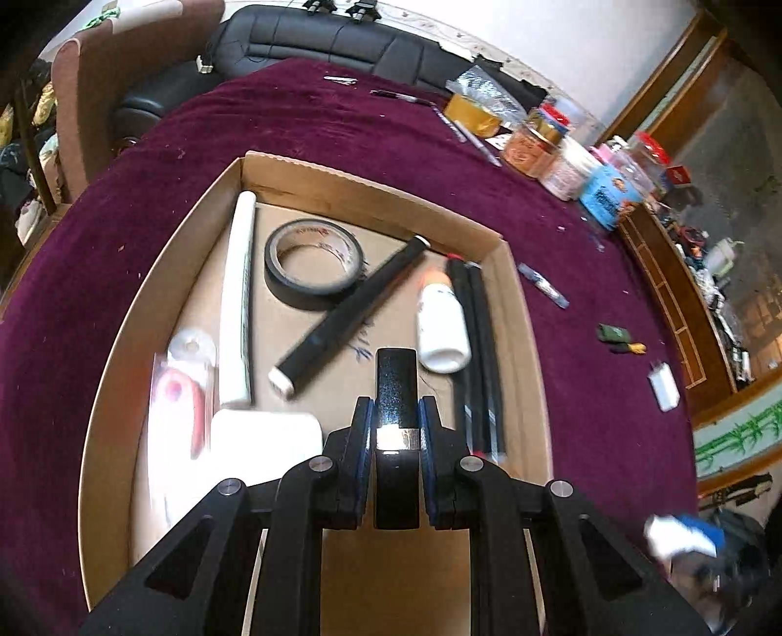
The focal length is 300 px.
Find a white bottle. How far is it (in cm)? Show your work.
Position in the image: (442, 321)
Opposite edges: (416, 325), (464, 316)
Apparent size = √((464 - 416)² + (325 - 316)²) = 49 px
Physical size ≈ 2.8 cm
Distance = focal length · physical size / apparent size = 300 · 2.8 / 49 = 17.1 cm
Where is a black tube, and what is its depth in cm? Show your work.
Position in the image: (350, 315)
Opposite edges: (340, 304), (361, 324)
Apparent size = √((361 - 340)² + (324 - 304)²) = 29 px
Physical size ≈ 1.6 cm
Distance = focal length · physical size / apparent size = 300 · 1.6 / 29 = 16.6 cm
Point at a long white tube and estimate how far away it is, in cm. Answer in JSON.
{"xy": [240, 298], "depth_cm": 13.5}
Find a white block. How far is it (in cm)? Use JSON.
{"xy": [266, 440], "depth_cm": 10.0}
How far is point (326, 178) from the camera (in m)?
0.173
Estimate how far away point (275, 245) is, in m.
0.151
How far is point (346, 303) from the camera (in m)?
0.154
